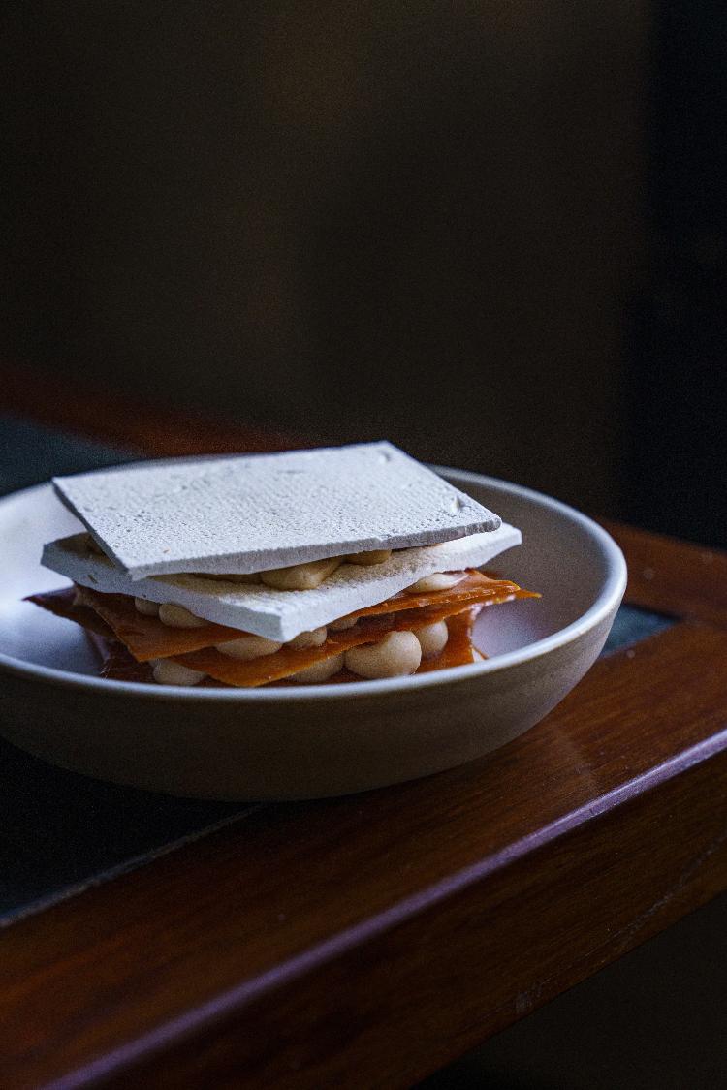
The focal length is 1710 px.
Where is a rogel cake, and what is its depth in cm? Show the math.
Location: (274, 569)
Edge pixels: (44, 565), (527, 591)
Size in the image = sqrt((527 - 44)**2 + (591 - 565)**2) = 484 px
Actual size ~ 11.5 cm
Distance = focal length * actual size / size in the image = 1710 * 11.5 / 484 = 40.6 cm
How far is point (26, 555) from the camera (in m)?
0.47
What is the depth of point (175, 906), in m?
0.35
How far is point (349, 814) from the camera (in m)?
0.38
